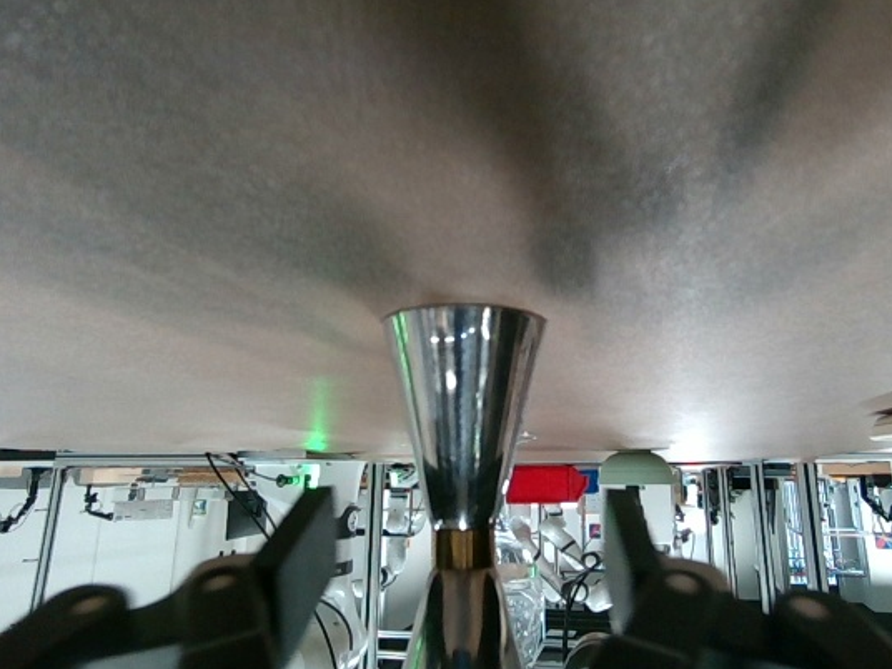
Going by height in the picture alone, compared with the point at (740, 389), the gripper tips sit lower.
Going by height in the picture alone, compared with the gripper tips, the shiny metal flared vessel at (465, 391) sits higher.
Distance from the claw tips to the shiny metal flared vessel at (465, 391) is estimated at 0.044 metres.
